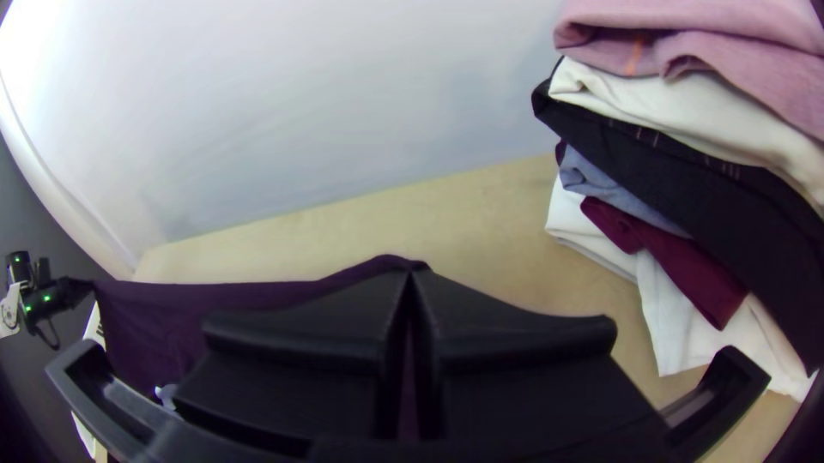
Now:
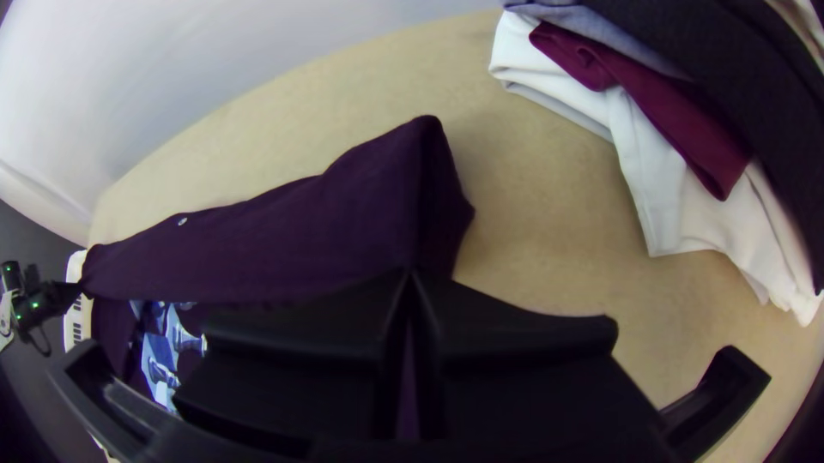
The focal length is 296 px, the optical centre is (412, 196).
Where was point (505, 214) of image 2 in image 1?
hidden
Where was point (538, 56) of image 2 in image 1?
[586, 221]
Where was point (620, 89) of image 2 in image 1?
[646, 252]
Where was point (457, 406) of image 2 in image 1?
on the gripper
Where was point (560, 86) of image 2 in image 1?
[601, 246]
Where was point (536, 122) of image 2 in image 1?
[580, 271]
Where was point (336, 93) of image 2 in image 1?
[411, 229]
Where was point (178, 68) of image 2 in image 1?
[250, 161]
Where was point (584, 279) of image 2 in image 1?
hidden
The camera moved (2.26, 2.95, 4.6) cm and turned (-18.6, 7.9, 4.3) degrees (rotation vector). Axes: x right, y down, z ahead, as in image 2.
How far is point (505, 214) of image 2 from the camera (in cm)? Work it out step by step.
In image 1: hidden, so can't triangulate
Depth by eye ≈ 15.9 cm
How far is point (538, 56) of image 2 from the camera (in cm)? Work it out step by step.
In image 1: (586, 221)
Lens distortion: too large to triangulate
Depth by eye ≈ 14.5 cm
